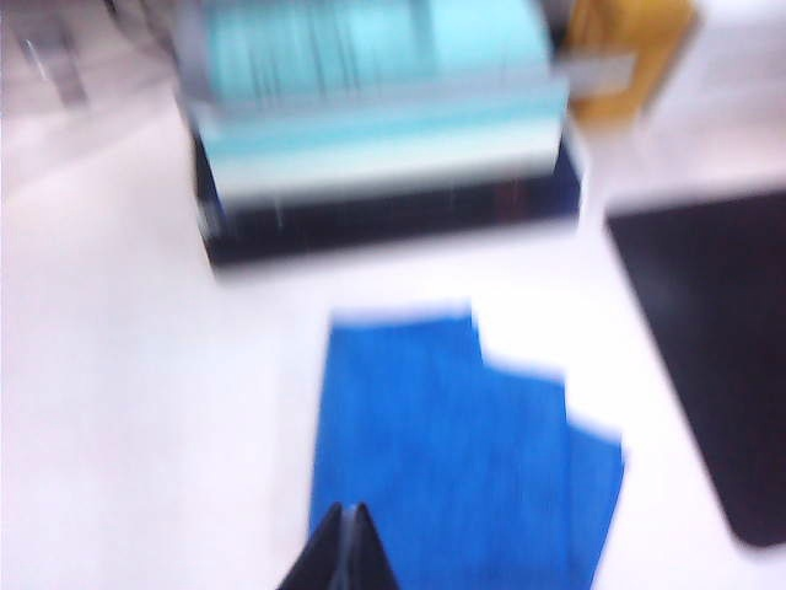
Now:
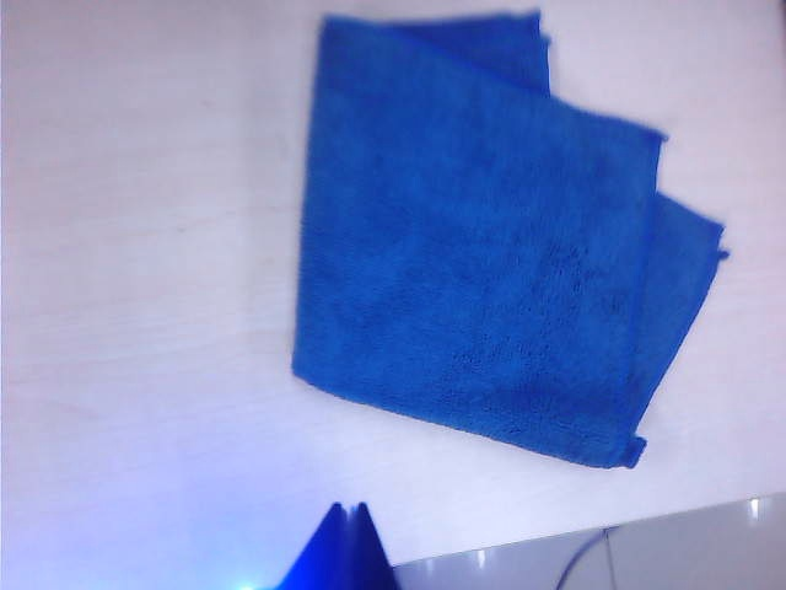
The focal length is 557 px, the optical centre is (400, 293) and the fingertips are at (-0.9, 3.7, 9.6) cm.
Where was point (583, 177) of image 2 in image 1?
[512, 415]
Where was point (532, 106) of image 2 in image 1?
[471, 371]
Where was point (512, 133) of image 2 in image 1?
[460, 388]
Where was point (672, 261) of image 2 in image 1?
[588, 470]
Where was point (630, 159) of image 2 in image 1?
[543, 402]
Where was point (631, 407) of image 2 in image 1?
[578, 581]
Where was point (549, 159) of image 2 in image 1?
[486, 404]
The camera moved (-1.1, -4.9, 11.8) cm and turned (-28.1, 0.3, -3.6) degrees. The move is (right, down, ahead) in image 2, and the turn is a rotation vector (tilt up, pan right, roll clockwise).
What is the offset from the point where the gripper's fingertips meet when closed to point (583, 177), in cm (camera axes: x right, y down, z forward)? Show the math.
Match in image 1: (512, 415)
Lens distortion: small
Without the rotation = (512, 415) rotated by (28.1, -0.3, 3.6) degrees = (511, 143)
Parallax in x = 511 - 583 = -72 px
Pixels from centre = 511 - 400 = 111 px
Depth = (focal length * move right - pixels from centre * move ahead) / parallax = (557 * (-1.1) - 111 * 11.8) / (-72) = (-612.7 - 1309.8) / (-72) = -1922.5 / (-72) = 26.7 cm
Right of the camera = (x - centre x) * depth / focal length = (583 - 400) * 26.7 / 557 = 8.8 cm
Down from the camera = (y - centre y) * depth / focal length = (177 - 293) * 26.7 / 557 = -5.6 cm
Offset = (right, down, depth) - fingertips = (8.8, -5.6, 26.7) - (-0.9, 3.7, 9.6) = (9.7, -9.3, 17.1) cm
Is that point where the fingertips would close? no
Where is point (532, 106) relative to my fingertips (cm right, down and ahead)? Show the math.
Match in image 1: (471, 371)
Lens distortion: small
Without the rotation = (471, 371) rotated by (28.1, -0.3, 3.6) degrees = (475, 94)
Parallax in x = 475 - 532 = -57 px
Pixels from centre = 475 - 400 = 75 px
Depth = (focal length * move right - pixels from centre * move ahead) / parallax = (557 * (-1.1) - 75 * 11.8) / (-57) = (-612.7 - 885) / (-57) = -1497.7 / (-57) = 26.3 cm
Right of the camera = (x - centre x) * depth / focal length = (532 - 400) * 26.3 / 557 = 6.2 cm
Down from the camera = (y - centre y) * depth / focal length = (106 - 293) * 26.3 / 557 = -8.8 cm
Offset = (right, down, depth) - fingertips = (6.2, -8.8, 26.3) - (-0.9, 3.7, 9.6) = (7.1, -12.5, 16.7) cm
Is that point where the fingertips would close? no
